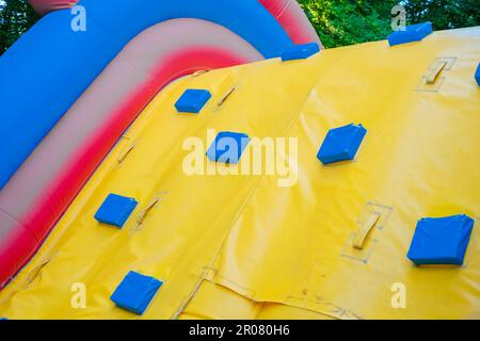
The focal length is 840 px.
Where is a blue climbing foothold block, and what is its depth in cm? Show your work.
Location: (441, 240)
Endpoints: (406, 256), (473, 225)
Apparent size = sqrt((473 - 406)^2 + (256 - 225)^2) = 74 px
Physical size: about 24.0 cm
Distance = focal length * physical size / apparent size = 840 * 24.0 / 74 = 272.4 cm
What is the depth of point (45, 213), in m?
4.010
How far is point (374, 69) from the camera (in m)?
3.626
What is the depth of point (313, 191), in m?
3.261
